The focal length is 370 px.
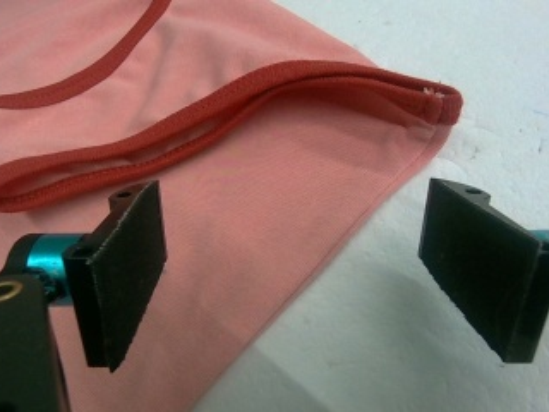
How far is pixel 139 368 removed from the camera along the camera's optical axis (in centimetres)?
9.8

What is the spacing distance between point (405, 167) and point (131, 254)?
3.70 inches

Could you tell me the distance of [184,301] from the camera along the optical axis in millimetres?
106

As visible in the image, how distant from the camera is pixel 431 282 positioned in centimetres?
10.7

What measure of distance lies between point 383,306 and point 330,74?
3.05 inches

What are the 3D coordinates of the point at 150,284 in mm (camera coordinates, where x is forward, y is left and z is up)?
(91, 31, -19)

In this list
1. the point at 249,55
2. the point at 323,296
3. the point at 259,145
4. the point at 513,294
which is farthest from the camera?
the point at 249,55

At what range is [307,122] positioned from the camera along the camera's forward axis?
0.141 m

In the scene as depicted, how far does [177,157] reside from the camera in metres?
0.136

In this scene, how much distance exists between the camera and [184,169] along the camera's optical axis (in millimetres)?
135

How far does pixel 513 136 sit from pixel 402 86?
43 mm

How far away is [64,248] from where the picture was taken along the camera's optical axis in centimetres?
6.8

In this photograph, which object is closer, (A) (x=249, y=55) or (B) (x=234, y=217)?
(B) (x=234, y=217)

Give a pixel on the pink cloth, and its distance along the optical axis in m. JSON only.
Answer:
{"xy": [235, 225], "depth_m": 0.120}

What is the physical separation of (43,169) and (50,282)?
0.085 m

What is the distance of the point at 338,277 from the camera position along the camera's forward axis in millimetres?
111

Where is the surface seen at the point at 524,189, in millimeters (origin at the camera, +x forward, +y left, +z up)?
(121, -78, 5)

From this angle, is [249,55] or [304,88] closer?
[304,88]
